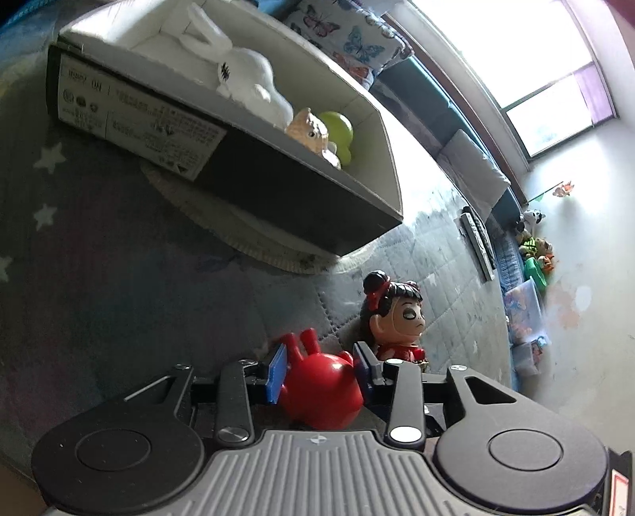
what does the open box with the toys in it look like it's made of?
Cardboard
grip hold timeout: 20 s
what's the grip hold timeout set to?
20 s
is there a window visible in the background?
Yes, at the upper right
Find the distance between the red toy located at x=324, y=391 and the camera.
approx. 14.2 cm
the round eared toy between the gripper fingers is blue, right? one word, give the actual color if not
Red
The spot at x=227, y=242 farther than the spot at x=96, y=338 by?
approx. 7.5 cm
